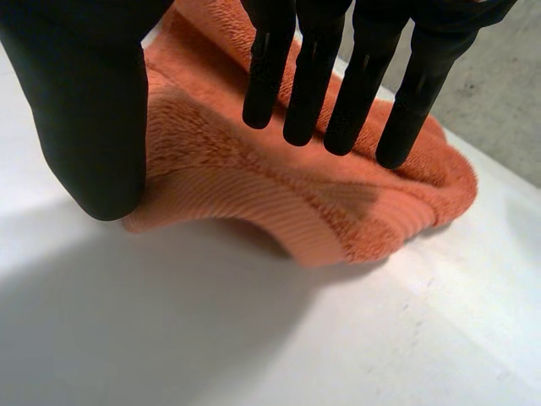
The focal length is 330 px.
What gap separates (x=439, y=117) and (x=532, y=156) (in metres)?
0.162

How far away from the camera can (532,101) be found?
539 millimetres

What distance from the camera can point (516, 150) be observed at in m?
0.572

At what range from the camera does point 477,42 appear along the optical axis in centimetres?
54.7

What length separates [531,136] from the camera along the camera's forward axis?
1.820 feet

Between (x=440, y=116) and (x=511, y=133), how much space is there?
0.116 m

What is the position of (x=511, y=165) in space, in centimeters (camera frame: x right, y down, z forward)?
(43.1, -6.2, 58.2)

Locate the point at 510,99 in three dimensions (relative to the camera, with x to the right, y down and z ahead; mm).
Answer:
(407, -169, 553)

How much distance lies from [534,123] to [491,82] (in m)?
0.098

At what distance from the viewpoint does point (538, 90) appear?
0.531 metres

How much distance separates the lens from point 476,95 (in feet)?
1.885

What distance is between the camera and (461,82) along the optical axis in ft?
1.899

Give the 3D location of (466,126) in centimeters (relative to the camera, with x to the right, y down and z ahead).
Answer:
(35.9, -13.3, 59.7)

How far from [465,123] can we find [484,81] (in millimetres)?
73

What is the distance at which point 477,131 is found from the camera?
1.941 feet

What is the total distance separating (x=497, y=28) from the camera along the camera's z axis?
20.78 inches
